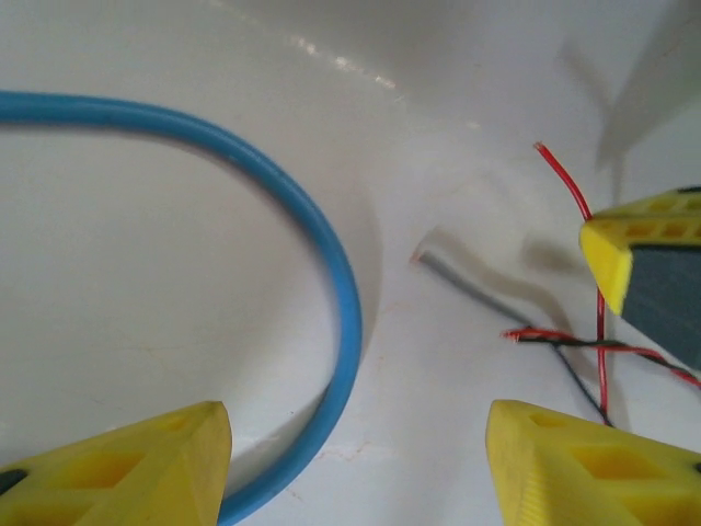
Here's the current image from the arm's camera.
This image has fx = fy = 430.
1. What's the approach distance from the fingertips to the thick blue hose located at x=20, y=109? Tell me briefly.
The thick blue hose located at x=20, y=109 is 5.8 cm ahead.
2. Figure out whether the thick blue hose located at x=20, y=109 lies left or right of the hand. Tell me briefly.
Going by the photo, left.
3. Seen from my wrist camera, is the thick blue hose located at x=20, y=109 above or below my line, and how far? Tell me briefly.
About 5.9 cm up.
